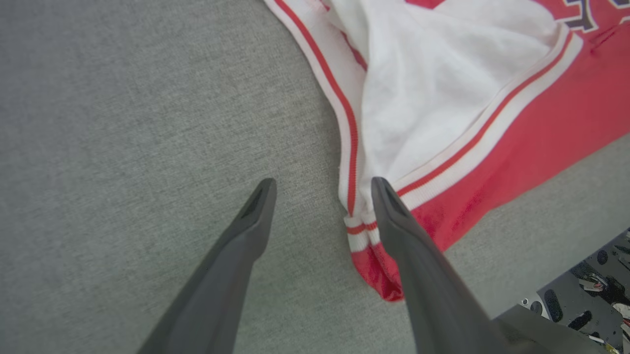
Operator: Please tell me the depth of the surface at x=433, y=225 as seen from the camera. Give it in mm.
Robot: ~126 millimeters
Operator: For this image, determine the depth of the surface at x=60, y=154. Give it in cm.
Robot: ~10.9 centimeters
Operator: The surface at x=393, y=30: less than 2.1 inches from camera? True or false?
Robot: false
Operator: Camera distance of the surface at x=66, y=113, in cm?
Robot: ~10.9 centimeters
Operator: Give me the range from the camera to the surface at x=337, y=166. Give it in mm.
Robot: ~124 millimeters
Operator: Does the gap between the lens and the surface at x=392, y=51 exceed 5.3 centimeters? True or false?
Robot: true
